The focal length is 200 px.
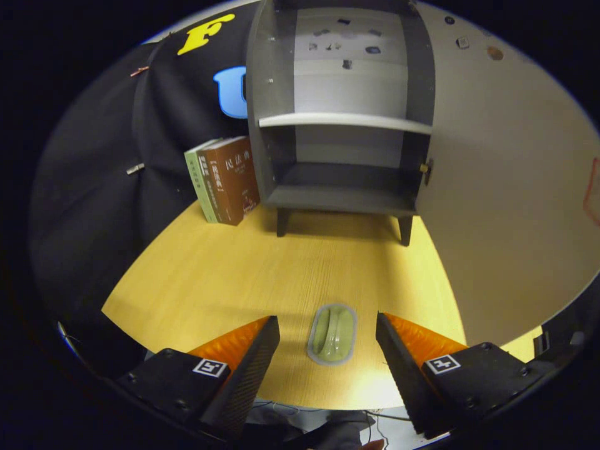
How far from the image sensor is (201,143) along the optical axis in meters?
0.73

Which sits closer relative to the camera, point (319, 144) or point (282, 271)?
point (282, 271)

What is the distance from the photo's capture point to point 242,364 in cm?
7.2

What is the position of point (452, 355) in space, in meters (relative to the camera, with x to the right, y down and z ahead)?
(0.063, 0.065, 0.051)

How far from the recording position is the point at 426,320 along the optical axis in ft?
0.87

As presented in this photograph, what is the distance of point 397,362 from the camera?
0.243ft

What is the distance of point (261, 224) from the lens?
562mm

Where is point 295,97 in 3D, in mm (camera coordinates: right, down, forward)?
(-28, -424, 488)

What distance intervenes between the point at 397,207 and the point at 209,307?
426 millimetres

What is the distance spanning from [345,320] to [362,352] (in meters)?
0.07

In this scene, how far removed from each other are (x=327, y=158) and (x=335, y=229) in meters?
0.26

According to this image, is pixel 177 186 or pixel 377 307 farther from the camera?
pixel 177 186

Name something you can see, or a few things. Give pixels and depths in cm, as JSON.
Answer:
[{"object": "grey cabinet", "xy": [342, 106], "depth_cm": 48.2}, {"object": "wooden table", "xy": [248, 275], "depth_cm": 40.6}]

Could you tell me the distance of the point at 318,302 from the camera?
1.101ft

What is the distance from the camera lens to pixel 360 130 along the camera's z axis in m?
0.51

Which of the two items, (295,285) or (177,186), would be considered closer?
(295,285)

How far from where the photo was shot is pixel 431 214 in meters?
0.28

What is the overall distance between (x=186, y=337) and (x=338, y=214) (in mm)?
513
